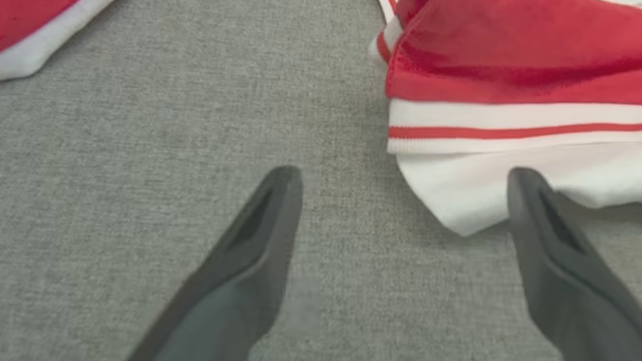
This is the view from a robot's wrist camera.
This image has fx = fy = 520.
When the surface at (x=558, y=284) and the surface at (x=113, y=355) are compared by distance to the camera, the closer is the surface at (x=558, y=284).
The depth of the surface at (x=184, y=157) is 17 cm.
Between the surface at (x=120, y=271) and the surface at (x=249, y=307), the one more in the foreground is the surface at (x=249, y=307).
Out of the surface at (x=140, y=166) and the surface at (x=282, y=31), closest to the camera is the surface at (x=140, y=166).
